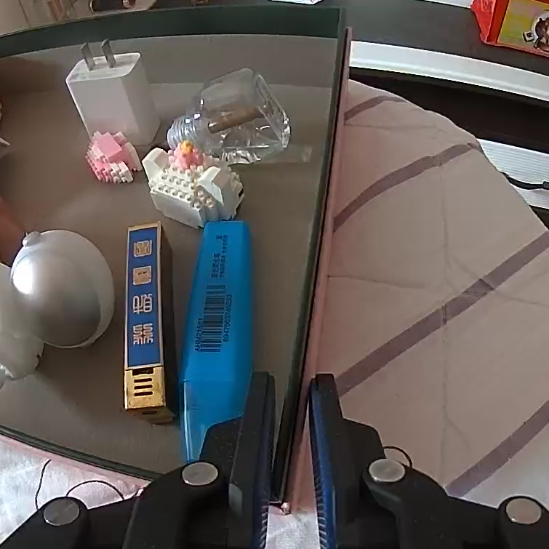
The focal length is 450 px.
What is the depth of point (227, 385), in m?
0.150
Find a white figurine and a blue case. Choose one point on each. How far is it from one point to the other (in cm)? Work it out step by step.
White figurine: pixel (197, 190), depth ≈ 18.7 cm
Blue case: pixel (217, 331), depth ≈ 16.2 cm
Gap in the image plane ≈ 5.8 cm
Depth gap = 18.7 − 16.2 = 2.5 cm
Total distance = √(gap in the image plane² + depth gap²) = √(5.8² + 2.5²) = 6.3 cm
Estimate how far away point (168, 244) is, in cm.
18.9
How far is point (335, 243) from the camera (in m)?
0.199
